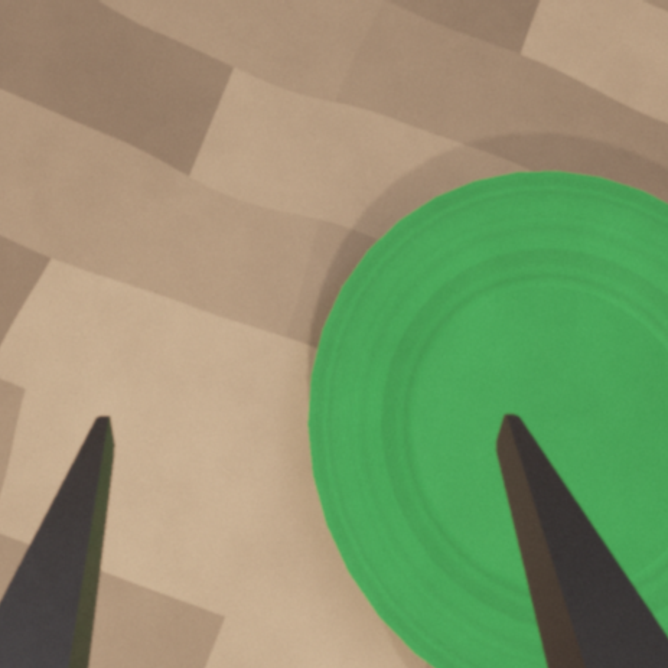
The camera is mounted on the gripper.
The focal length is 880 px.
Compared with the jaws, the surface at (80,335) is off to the left.
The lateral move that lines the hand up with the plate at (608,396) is 15 centimetres to the right.
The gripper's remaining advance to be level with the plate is 17 centimetres.
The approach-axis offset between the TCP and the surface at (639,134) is 29 centimetres.
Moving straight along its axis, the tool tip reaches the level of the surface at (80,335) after 18 centimetres.
